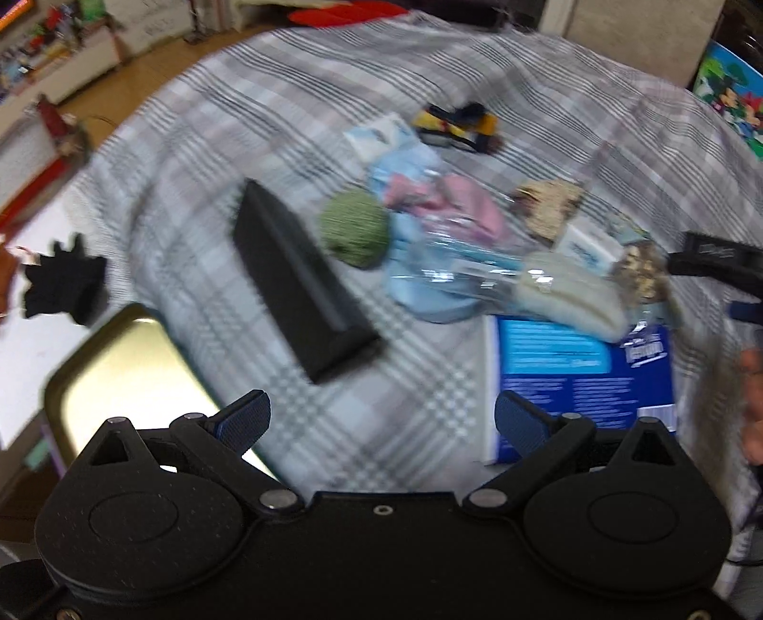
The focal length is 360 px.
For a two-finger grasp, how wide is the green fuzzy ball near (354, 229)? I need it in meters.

0.064

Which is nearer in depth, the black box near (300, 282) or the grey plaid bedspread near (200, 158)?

black box

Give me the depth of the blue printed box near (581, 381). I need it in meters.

0.198

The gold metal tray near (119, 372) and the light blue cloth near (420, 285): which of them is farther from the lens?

gold metal tray

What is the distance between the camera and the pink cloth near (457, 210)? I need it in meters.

0.263

